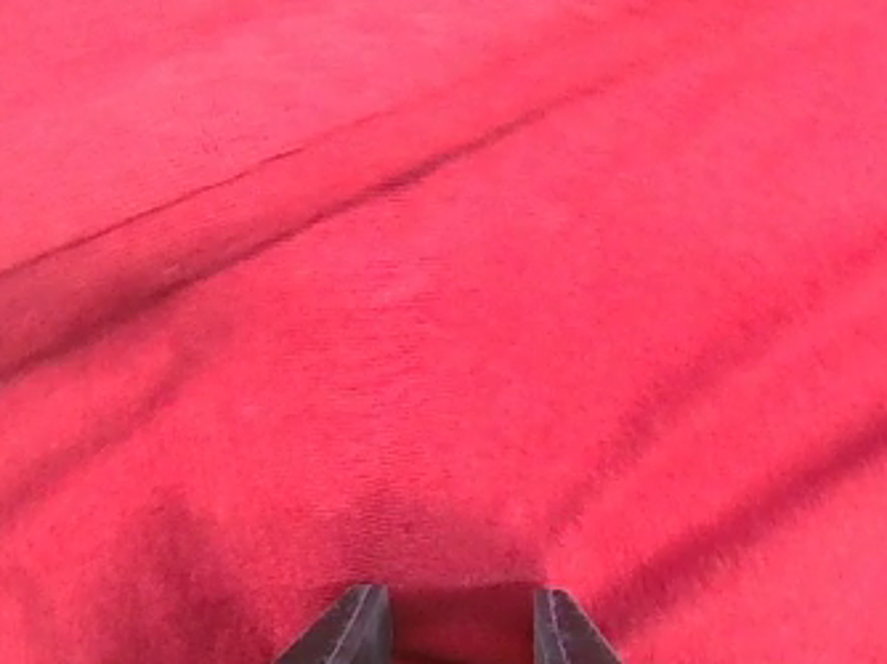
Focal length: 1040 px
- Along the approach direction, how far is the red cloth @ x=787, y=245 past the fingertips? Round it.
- 5 cm.
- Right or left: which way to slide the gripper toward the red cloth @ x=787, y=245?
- Right.
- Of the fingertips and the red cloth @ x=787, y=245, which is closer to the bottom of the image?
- The fingertips.
